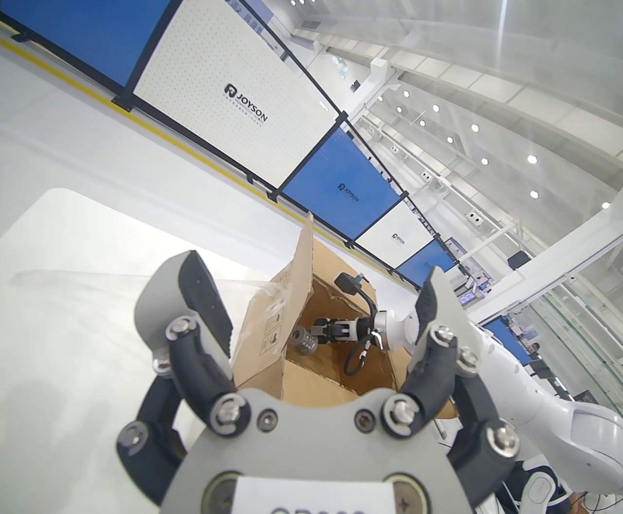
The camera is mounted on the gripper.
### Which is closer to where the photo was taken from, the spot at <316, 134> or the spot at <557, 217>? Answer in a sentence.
The spot at <316, 134> is nearer.

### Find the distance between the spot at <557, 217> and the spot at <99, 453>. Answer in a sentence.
The distance is about 34.1 feet.

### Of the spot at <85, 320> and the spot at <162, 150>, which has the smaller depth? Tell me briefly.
Closer: the spot at <85, 320>

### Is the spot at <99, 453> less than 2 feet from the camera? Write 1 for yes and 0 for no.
1

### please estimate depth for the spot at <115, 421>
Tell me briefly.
Depth: 0.9 feet.

